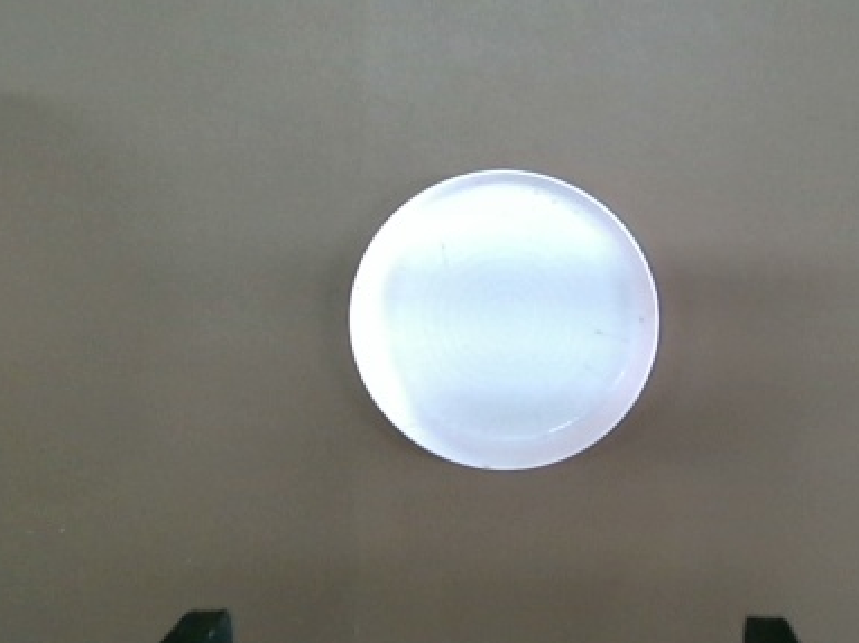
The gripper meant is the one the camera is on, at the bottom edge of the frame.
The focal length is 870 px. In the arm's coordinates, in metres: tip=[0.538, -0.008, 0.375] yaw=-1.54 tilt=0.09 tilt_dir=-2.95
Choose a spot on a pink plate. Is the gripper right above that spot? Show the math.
Pink plate: at (503, 321)
Spot straight below the gripper: (522, 297)
Gap right in the picture: about -0.012 m
Gap up in the picture: about -0.015 m
Picture right, in the arm's axes = (cos(yaw), sin(yaw)) = (cos(-1.54), sin(-1.54)) = (0.031, -1.000)
Picture up, in the arm's axes = (-sin(yaw), cos(yaw)) = (1.000, 0.031)
Move = gap right * picture right + gap up * picture up = -0.012 * (0.031, -1.000) + (-0.015) * (1.000, 0.031) = (-0.015, 0.012) m
Target = tip + move = (0.538, -0.008) + (-0.015, 0.012) = (0.523, 0.004) m
Length of the move = sqrt((-0.015)^2 + 0.012^2) = 0.019 m
Lined up (within 0.02 m)? 0.019 < 0.02, so yes
